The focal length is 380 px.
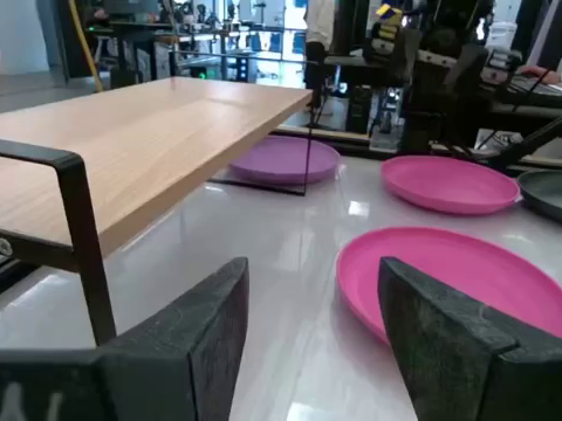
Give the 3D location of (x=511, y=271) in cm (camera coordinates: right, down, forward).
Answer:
(23.2, 6.2, 37.9)

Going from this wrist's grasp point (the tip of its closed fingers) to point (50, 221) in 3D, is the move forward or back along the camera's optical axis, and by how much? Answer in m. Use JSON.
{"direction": "forward", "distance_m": 0.044}

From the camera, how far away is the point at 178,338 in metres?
0.06

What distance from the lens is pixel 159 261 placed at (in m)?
0.40

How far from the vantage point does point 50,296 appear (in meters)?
0.34

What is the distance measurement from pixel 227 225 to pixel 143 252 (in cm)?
10.6

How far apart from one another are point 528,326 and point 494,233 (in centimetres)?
47.2

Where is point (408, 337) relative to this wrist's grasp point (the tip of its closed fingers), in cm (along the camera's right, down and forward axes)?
(1.9, 0.9, -2.5)

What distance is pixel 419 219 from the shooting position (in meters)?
0.50

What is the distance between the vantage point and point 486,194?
0.56 m

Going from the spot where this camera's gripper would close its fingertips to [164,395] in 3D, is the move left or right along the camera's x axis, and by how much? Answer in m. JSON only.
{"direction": "left", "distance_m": 0.025}

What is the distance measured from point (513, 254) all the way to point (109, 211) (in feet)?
1.28

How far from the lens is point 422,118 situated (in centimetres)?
67.3

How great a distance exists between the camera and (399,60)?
48.8 cm

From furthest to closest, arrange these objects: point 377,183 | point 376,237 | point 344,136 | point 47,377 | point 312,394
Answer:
point 344,136
point 377,183
point 376,237
point 312,394
point 47,377

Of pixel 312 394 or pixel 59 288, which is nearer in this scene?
pixel 312 394

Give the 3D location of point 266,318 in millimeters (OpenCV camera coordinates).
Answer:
(-13, 94, 329)

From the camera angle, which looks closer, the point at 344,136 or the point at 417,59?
the point at 417,59

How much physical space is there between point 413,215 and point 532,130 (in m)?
0.62

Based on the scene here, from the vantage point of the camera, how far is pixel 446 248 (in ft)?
1.38

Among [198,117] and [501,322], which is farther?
[198,117]

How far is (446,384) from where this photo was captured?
0.228ft

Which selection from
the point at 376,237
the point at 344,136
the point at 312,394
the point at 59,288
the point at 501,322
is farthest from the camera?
the point at 344,136

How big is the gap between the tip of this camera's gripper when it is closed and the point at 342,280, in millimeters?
257

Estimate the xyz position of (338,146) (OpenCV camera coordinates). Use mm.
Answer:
(111, -123, 730)

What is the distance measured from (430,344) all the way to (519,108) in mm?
1040

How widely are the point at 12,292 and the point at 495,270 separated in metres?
0.47
